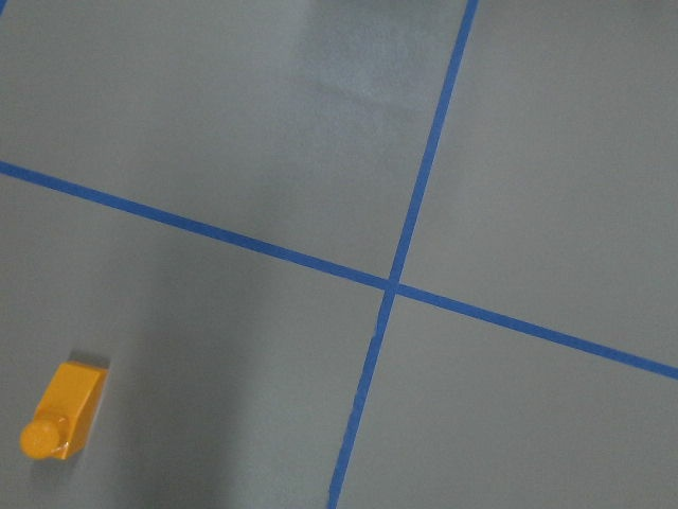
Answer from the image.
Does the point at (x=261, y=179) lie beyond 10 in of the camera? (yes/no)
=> Yes.
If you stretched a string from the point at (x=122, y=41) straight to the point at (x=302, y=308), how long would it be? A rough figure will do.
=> I get 11 in.
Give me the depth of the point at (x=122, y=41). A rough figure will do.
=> Estimated at 17 in.
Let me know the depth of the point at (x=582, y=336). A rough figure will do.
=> It's about 18 in away.
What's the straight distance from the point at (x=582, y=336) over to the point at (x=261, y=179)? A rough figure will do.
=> roughly 13 in
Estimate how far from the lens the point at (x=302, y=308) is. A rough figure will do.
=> Somewhere near 17 in.
